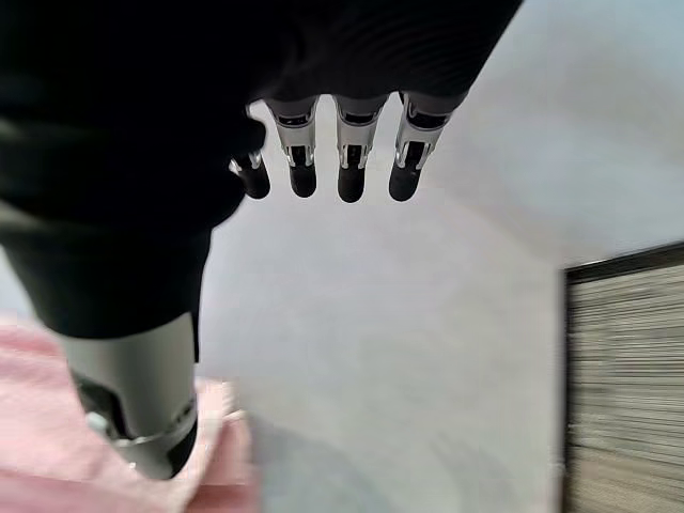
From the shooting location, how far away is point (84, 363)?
0.064 meters

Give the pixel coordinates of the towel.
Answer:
(64,470)

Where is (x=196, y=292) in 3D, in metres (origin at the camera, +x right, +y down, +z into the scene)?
(-0.032, 0.005, 0.082)

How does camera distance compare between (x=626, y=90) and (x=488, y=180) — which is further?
(x=488, y=180)

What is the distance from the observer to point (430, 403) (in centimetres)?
59.8

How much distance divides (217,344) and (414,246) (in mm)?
409

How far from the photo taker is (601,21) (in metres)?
0.413

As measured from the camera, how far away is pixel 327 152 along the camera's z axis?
0.639 meters

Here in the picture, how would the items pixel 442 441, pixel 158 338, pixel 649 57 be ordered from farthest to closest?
pixel 442 441 > pixel 649 57 > pixel 158 338

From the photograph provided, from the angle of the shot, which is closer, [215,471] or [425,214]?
[215,471]

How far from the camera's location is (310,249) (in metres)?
0.576

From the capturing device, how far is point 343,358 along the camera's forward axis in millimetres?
554

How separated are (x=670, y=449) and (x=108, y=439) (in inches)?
31.82

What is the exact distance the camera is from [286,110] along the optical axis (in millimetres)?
132

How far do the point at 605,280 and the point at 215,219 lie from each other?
94.7cm

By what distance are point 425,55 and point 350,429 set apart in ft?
1.775

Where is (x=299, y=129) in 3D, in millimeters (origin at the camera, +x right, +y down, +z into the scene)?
(-12, -63, 148)

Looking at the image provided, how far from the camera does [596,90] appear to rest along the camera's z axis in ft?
1.577
